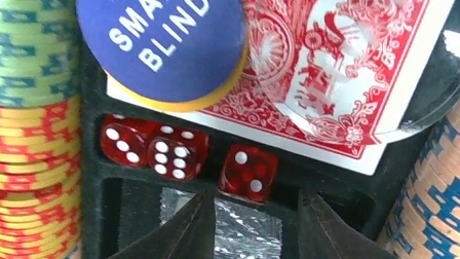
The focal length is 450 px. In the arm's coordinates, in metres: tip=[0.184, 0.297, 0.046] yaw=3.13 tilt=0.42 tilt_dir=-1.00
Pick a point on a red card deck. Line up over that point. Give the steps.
Red card deck: pixel (317, 45)
Going straight down, the gripper lands at: (260, 186)
Offset right in the picture: about 0.017 m
Offset up in the picture: about 0.053 m
Picture right, in the arm's axes = (cos(yaw), sin(yaw)) = (cos(3.13), sin(3.13)) = (-1.000, 0.012)
Picture up, in the arm's axes = (-sin(yaw), cos(yaw)) = (-0.012, -1.000)
Move = offset right * picture right + offset up * picture up = 0.017 * (-1.000, 0.012) + 0.053 * (-0.012, -1.000) = (-0.018, -0.053) m
Goal = tip + move = (0.184, 0.297) + (-0.018, -0.053) = (0.166, 0.244) m
Length of the move = sqrt((-0.018)^2 + (-0.053)^2) = 0.056 m
Lined up before the move (within 0.02 m)? 0.056 >= 0.02, so no
